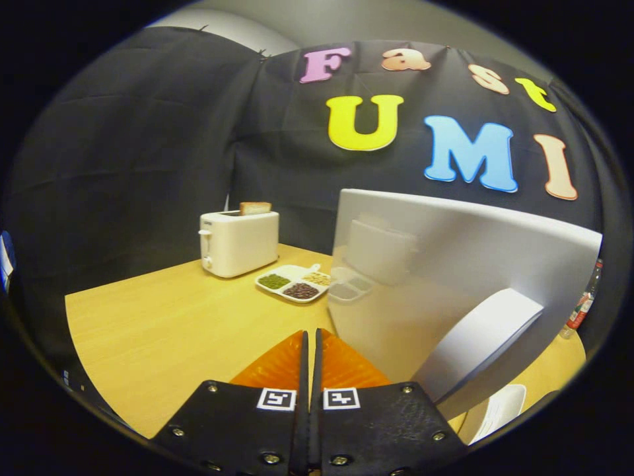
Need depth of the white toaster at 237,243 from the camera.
47.1 centimetres.
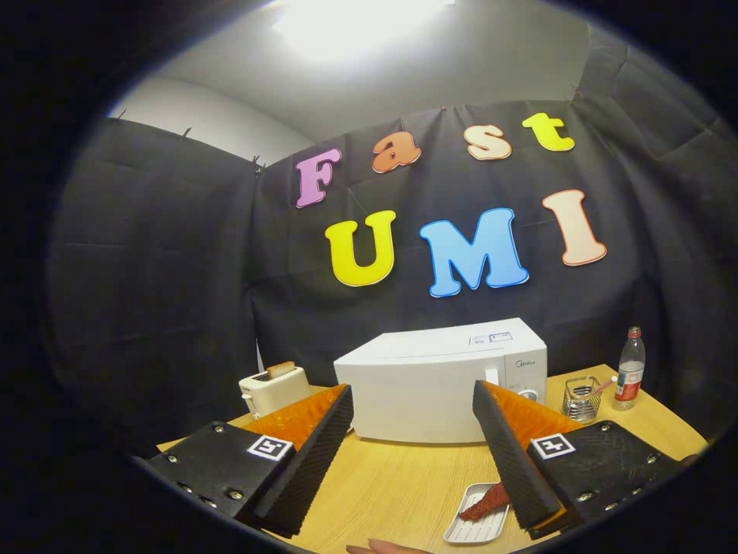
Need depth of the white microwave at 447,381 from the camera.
36.8 centimetres.
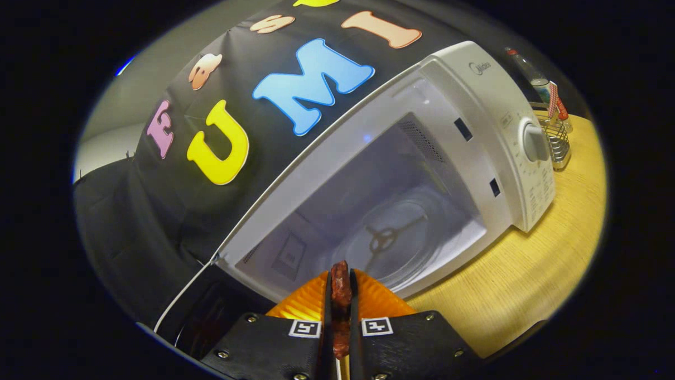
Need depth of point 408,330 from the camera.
5.0 centimetres.
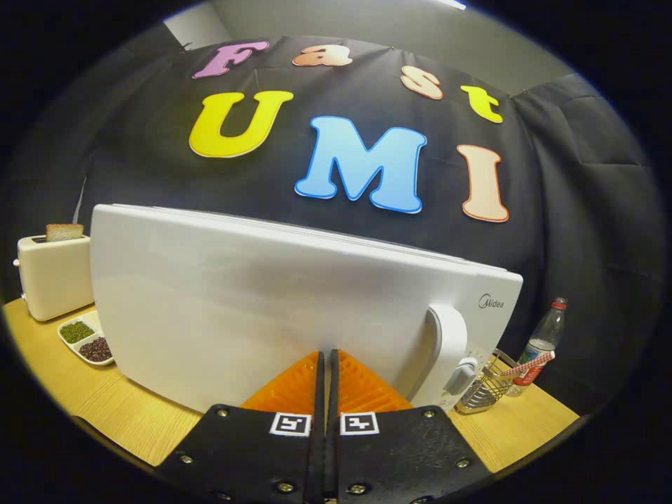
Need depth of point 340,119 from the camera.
57.1 centimetres.
